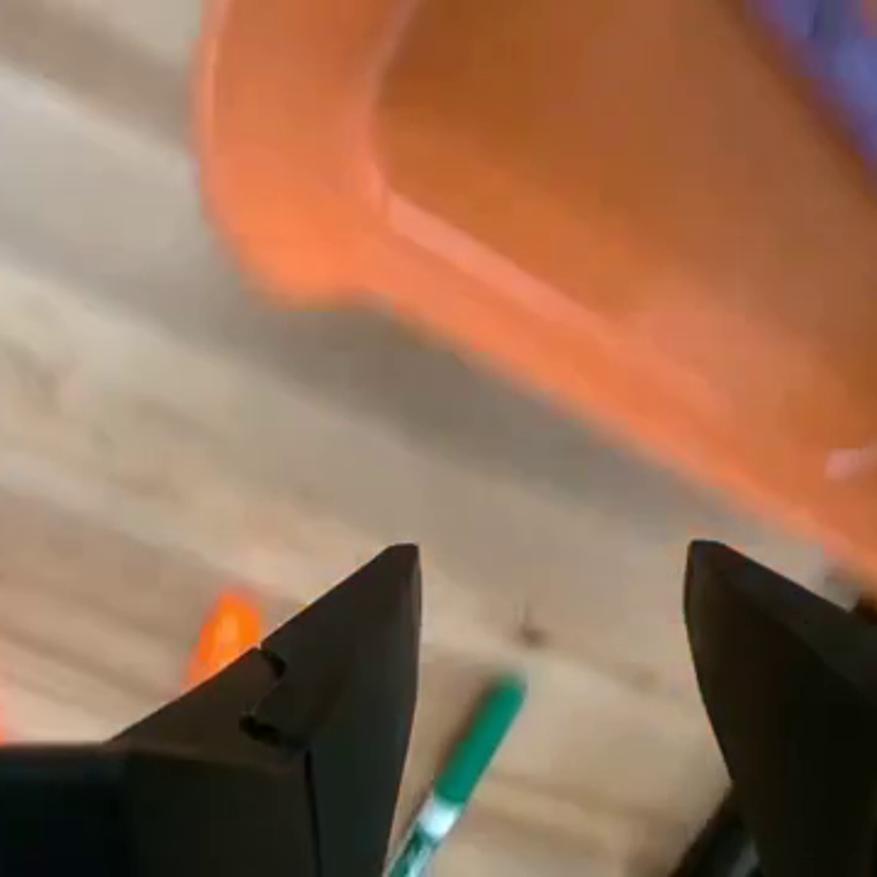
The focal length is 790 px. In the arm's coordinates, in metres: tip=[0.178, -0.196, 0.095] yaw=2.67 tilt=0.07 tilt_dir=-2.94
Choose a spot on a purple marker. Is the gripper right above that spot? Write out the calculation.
Purple marker: pixel (861, 98)
Spot straight below the gripper: (507, 382)
Gap right in the image ≈ 0.081 m
Gap up in the image ≈ 0.070 m
Image right, in the arm's axes = (cos(yaw), sin(yaw)) = (cos(2.67), sin(2.67)) = (-0.891, 0.454)
Image up, in the arm's axes = (-sin(yaw), cos(yaw)) = (-0.454, -0.891)
Move = gap right × image right + gap up × image up = 0.081 × (-0.891, 0.454) + 0.070 × (-0.454, -0.891) = (-0.104, -0.026) m
Target = tip + move = (0.178, -0.196) + (-0.104, -0.026) = (0.074, -0.222) m
Distance to move = √((-0.104)² + (-0.026)²) = 0.107 m
Lined up (within 0.02 m)? 0.107 ≥ 0.02, so no
